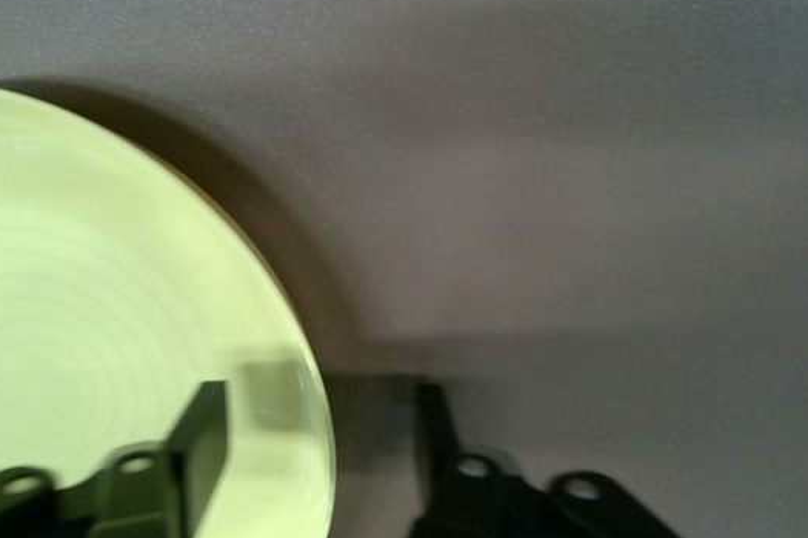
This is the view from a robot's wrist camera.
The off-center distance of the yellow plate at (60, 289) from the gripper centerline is 7.0 centimetres to the left.
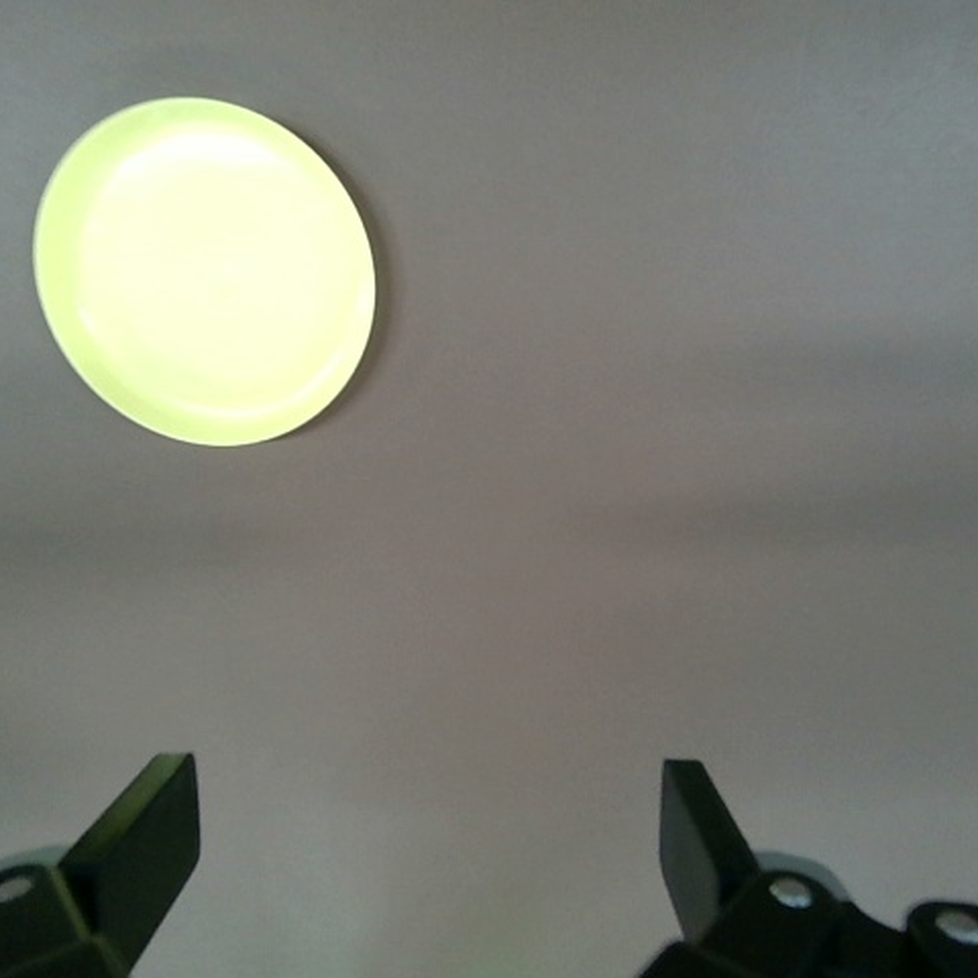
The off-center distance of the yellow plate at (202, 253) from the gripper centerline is 14.7 centimetres to the left.
